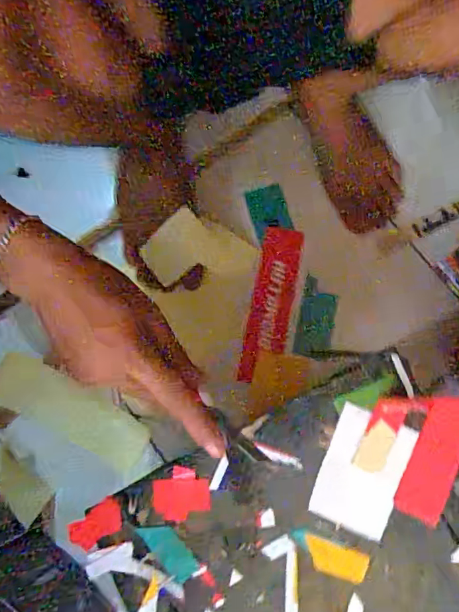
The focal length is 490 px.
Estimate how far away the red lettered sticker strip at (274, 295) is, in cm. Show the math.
Opposite edges: (282, 227), (250, 383)
Physical size ~ 20.0 cm
Size in the image = sqrt((282 - 250)**2 + (383 - 227)**2) = 159 px
Distance from the camera = focal length * physical size / size in the image = 490 * 20.0 / 159 = 61.6 cm
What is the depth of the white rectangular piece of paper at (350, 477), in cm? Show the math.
Opposite edges: (371, 412), (329, 521)
Physical size ~ 8.8 cm
Size in the image = sqrt((371 - 329)**2 + (521 - 412)**2) = 117 px
Distance from the camera = focal length * physical size / size in the image = 490 * 8.8 / 117 = 36.9 cm
